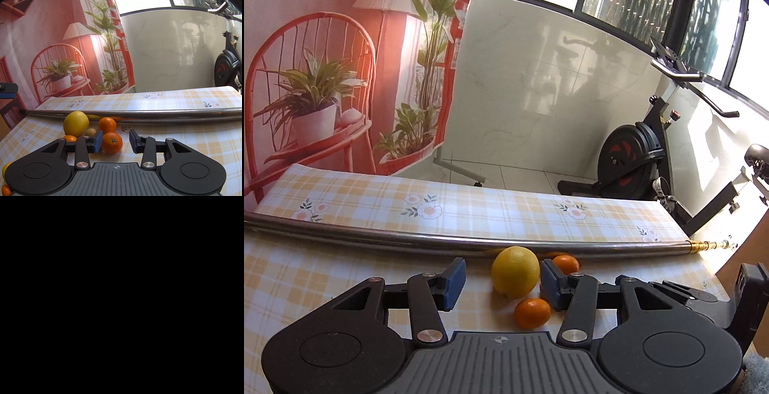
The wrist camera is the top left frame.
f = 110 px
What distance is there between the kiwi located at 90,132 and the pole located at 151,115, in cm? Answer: Approximately 12.5 centimeters.
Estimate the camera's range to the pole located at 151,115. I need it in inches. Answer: Approximately 8.4 inches.
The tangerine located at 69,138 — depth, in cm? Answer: Approximately 20.1 centimeters.
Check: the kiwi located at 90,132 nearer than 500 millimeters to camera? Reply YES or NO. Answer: YES.
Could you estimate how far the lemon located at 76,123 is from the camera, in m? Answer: Approximately 0.226 meters.
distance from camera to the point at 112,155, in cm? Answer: Approximately 18.3 centimeters.
